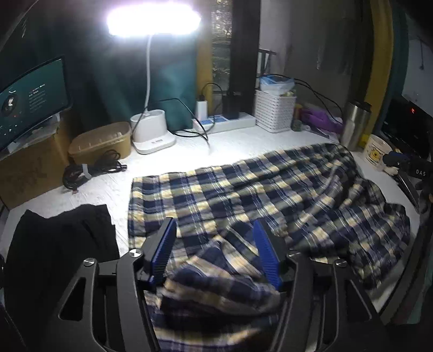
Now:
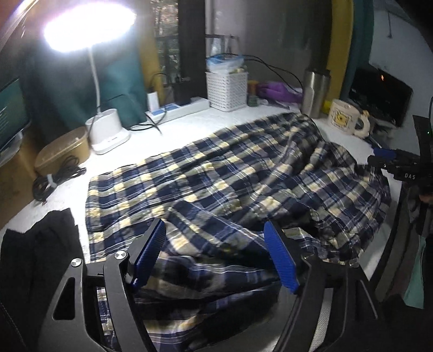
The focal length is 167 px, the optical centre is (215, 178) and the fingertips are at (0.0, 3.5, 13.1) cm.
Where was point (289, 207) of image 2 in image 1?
[334, 239]
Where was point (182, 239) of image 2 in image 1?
[240, 259]
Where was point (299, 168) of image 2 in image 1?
[339, 202]
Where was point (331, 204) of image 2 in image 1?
[363, 239]
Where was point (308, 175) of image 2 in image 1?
[347, 210]
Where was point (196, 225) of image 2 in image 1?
[255, 247]
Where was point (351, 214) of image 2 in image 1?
[377, 249]
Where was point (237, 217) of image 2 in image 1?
[292, 243]
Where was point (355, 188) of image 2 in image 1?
[383, 226]
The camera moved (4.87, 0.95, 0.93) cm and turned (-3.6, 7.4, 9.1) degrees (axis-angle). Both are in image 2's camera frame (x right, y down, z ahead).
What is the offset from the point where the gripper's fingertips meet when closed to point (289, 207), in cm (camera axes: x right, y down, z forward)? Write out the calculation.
Same point in image 1: (334, 239)
Lens distortion: too large to triangulate
Depth ≈ 15.4 cm
Right of the camera ≈ 7.5 cm
Down from the camera ≈ 2.9 cm
Offset = (right, down, depth) - fingertips = (7.5, 2.9, 15.4) - (0.0, 3.5, 13.1) = (7.5, -0.6, 2.3) cm
Between the fingers? no
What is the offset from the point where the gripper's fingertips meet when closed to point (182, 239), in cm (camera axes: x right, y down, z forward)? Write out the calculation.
Same point in image 1: (240, 259)
Lens distortion: too large to triangulate
Depth ≈ 15.3 cm
Right of the camera ≈ -3.2 cm
Down from the camera ≈ 5.9 cm
Offset = (right, down, depth) - fingertips = (-3.2, 5.9, 15.3) - (0.0, 3.5, 13.1) = (-3.2, 2.4, 2.2) cm
Between the fingers? no
